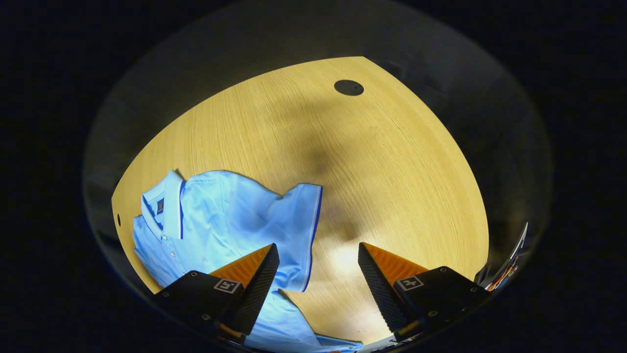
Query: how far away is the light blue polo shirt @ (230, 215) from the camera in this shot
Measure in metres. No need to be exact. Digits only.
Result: 0.18
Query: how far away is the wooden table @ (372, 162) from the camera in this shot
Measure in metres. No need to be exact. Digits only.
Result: 0.18
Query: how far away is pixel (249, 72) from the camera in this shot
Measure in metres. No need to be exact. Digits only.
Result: 0.24
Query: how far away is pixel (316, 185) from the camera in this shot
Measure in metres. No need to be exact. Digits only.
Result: 0.18
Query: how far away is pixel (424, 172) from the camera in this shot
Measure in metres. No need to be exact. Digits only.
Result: 0.17
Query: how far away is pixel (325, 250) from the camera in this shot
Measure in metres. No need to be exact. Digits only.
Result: 0.16
